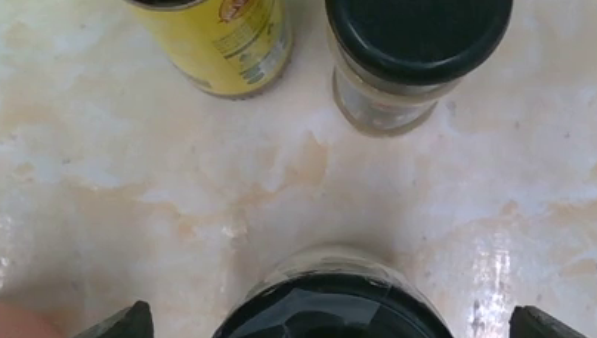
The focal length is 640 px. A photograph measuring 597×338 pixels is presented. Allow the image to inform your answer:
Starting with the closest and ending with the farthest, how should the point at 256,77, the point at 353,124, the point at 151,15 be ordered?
the point at 151,15
the point at 256,77
the point at 353,124

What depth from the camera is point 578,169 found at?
0.777ft

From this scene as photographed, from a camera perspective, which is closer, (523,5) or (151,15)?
(151,15)

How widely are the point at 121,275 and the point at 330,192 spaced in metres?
0.09

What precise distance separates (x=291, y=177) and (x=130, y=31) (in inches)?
3.22

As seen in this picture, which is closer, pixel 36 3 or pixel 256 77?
pixel 256 77

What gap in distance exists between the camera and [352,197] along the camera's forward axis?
24.1 centimetres

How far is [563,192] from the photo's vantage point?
23.6cm

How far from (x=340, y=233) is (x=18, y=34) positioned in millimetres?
143

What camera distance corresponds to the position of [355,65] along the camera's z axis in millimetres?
147

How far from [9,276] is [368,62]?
6.93 inches

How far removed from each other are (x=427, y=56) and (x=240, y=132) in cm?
11.9

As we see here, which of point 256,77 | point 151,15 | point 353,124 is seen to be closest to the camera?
point 151,15

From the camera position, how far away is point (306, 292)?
0.13 m

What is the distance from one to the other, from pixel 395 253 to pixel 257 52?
0.09 metres

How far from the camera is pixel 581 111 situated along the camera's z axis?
0.782 ft

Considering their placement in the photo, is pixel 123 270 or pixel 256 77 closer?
pixel 256 77

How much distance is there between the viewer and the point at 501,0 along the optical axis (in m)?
0.14

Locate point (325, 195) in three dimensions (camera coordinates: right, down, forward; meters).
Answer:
(0.011, 0.010, 0.242)

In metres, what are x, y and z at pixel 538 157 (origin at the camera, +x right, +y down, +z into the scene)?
(0.092, -0.005, 0.238)

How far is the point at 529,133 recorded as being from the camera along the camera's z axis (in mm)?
239

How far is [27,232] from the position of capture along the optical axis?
0.25m

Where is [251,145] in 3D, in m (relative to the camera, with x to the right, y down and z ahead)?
(-0.017, -0.008, 0.245)
